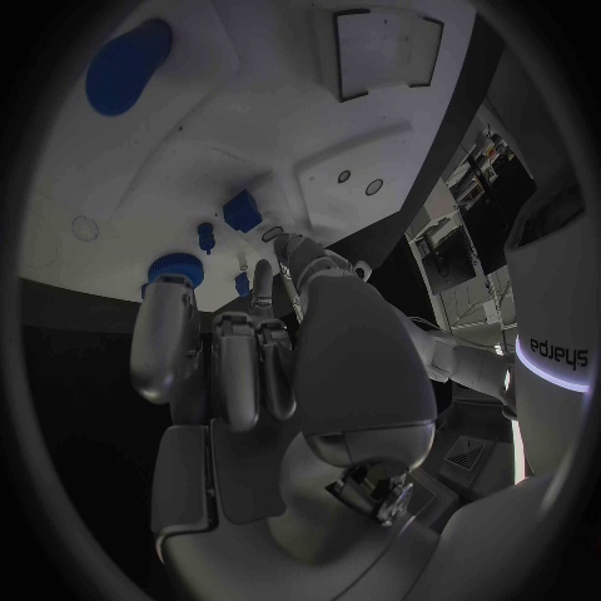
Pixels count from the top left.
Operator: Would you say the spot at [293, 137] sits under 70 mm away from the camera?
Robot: no
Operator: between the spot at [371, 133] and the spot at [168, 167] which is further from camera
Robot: the spot at [371, 133]
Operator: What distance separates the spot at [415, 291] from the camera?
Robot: 1267 mm
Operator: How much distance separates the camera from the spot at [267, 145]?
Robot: 93 mm
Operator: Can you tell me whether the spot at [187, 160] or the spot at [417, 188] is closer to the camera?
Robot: the spot at [187, 160]
